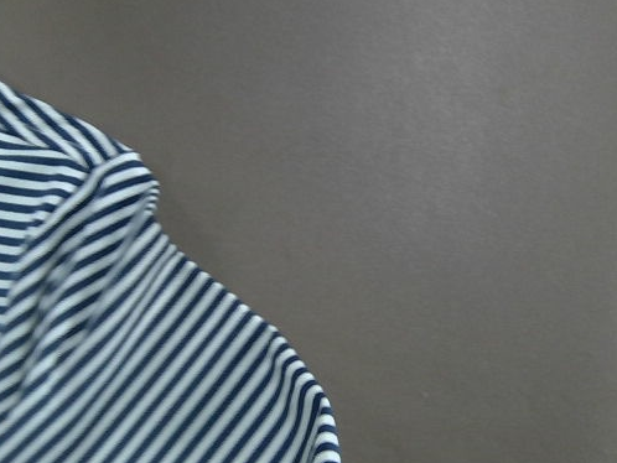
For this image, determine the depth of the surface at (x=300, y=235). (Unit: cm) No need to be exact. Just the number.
21
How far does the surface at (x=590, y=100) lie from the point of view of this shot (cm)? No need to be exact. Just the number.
23
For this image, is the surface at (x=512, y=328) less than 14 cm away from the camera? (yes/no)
No.
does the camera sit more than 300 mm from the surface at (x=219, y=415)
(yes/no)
No.
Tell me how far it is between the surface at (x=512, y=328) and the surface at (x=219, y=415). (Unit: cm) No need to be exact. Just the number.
11
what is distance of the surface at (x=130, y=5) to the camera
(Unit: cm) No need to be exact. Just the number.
23
